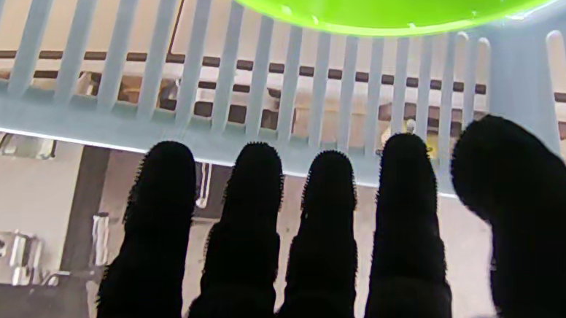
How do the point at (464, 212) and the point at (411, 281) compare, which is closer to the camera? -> the point at (411, 281)
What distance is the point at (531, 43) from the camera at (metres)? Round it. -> 0.27 m
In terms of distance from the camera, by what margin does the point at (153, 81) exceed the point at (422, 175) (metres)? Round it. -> 0.11 m
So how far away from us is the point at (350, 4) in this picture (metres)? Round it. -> 0.18 m
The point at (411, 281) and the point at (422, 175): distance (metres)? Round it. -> 0.03 m
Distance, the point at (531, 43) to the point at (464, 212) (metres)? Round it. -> 0.14 m
